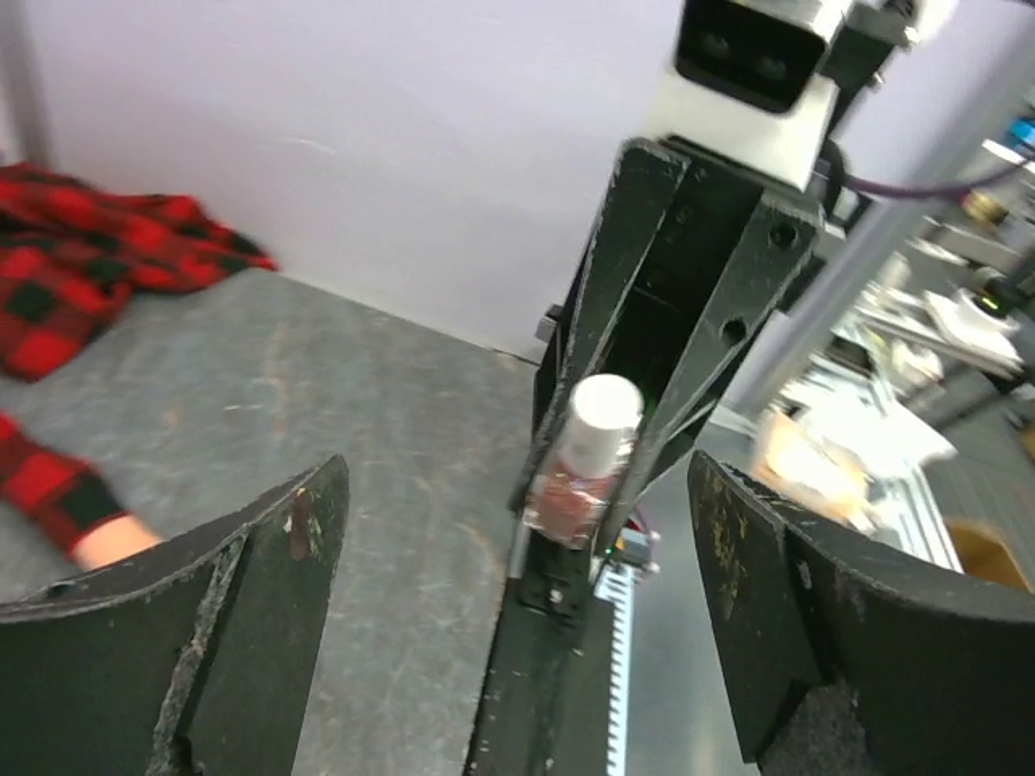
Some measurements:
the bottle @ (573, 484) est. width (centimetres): 2
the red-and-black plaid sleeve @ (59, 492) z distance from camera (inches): 19
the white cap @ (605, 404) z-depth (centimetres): 15
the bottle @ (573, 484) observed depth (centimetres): 17
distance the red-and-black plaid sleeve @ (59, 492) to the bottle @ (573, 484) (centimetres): 49
